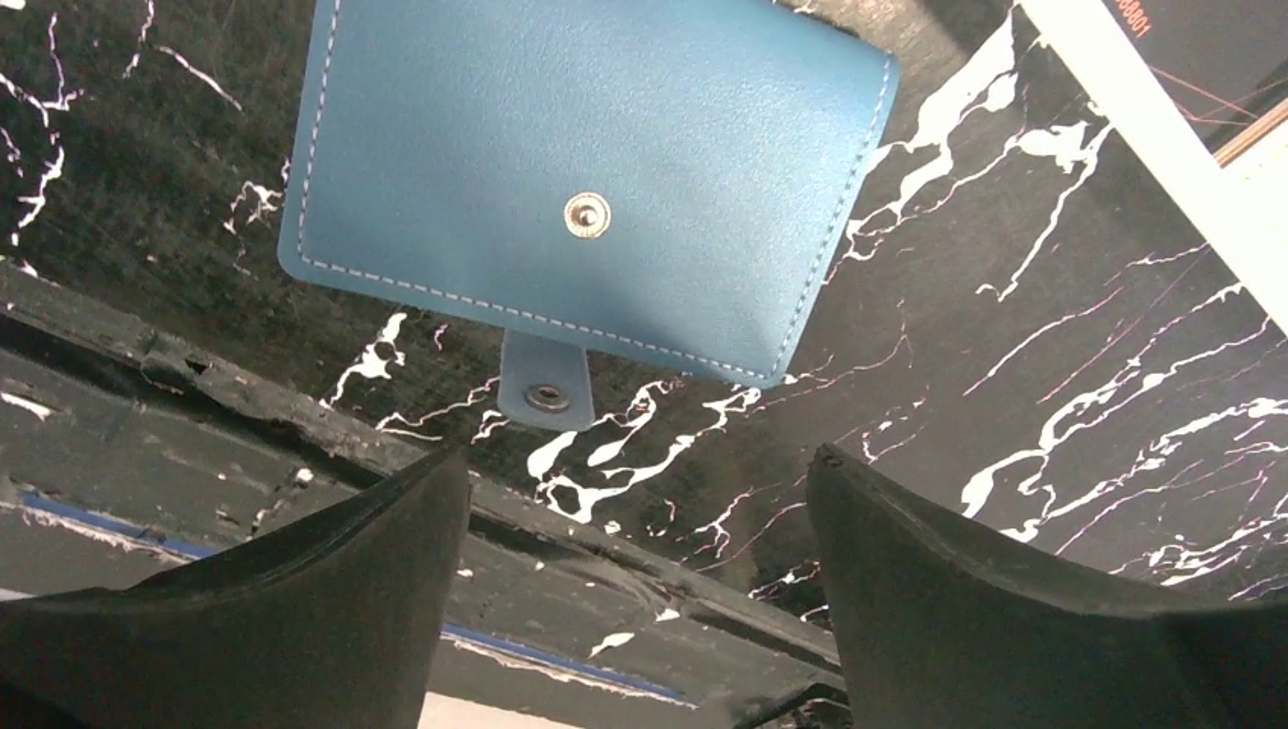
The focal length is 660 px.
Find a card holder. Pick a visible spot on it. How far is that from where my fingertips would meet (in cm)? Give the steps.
Where the fingertips would meet: at (636, 455), depth ≈ 14.9 cm
Card holder: at (579, 163), depth ≈ 12.3 cm
Ahead = object depth - fingertip depth = 12.3 - 14.9 = -2.6 cm
Right of the fingertips ≈ -1.0 cm
Down from the fingertips ≈ -5.8 cm
Straight-line distance = √(ahead² + right² + down²) = √((-2.6)² + (-1.0)² + (-5.8)²) = 6.4 cm
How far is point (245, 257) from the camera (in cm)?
16.2
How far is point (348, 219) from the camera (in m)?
0.118
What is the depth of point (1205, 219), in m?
0.130
